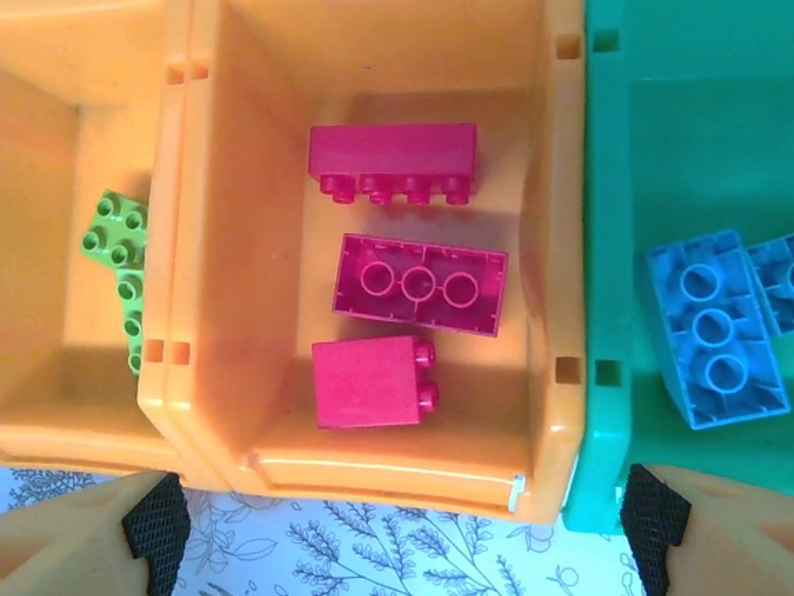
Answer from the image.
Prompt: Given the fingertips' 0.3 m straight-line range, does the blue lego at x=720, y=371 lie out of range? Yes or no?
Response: no

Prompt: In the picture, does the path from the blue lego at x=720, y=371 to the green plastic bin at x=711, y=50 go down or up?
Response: up

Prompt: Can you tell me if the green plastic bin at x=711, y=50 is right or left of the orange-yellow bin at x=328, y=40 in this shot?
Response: right

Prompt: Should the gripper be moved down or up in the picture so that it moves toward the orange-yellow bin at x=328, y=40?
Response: up

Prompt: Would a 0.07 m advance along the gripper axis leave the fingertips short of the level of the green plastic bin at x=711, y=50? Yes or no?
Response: yes

